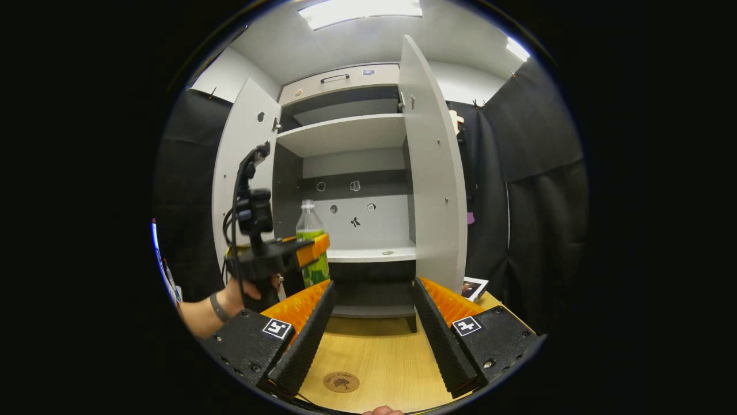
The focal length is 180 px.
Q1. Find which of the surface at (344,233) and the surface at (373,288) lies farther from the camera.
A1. surface at (344,233)

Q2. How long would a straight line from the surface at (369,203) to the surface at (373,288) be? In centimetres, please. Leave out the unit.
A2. 41.4

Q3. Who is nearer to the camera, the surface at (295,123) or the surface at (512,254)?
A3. surface at (295,123)

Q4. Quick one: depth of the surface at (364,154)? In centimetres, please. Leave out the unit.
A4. 75.3

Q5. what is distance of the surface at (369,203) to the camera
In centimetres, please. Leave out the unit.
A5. 77.8

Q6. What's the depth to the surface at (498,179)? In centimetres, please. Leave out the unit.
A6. 86.1

